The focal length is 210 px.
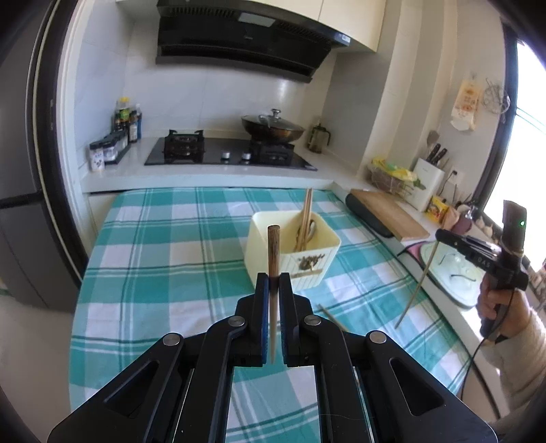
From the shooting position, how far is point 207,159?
0.797 m

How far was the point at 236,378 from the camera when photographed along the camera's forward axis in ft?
0.870

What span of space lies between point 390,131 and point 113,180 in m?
1.303

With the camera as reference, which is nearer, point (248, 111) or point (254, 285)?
point (254, 285)

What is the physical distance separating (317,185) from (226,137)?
65.1 centimetres

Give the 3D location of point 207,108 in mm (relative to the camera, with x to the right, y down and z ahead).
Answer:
(-361, -671, 1035)

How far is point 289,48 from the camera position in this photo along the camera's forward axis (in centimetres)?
80.4

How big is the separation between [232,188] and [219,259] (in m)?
0.342

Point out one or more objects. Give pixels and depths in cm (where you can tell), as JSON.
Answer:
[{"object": "gas hob", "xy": [225, 153], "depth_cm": 81.2}, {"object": "dark-tipped chopstick", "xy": [273, 252]}, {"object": "loose chopstick", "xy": [333, 319]}, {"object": "wooden cutting board", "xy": [389, 213], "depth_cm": 70.2}, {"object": "cream utensil holder", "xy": [293, 254], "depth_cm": 35.4}, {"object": "lidded wok", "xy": [273, 128], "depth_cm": 84.2}]

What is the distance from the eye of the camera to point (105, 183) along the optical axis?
0.561m

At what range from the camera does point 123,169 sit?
62.1 centimetres

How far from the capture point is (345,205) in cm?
83.0

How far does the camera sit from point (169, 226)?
523 mm

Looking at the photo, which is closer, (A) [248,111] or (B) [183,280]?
(B) [183,280]

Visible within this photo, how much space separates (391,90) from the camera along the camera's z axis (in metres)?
0.780

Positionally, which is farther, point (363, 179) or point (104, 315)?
point (363, 179)

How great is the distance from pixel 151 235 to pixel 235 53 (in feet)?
3.143

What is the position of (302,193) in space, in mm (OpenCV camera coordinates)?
(127, -129, 835)
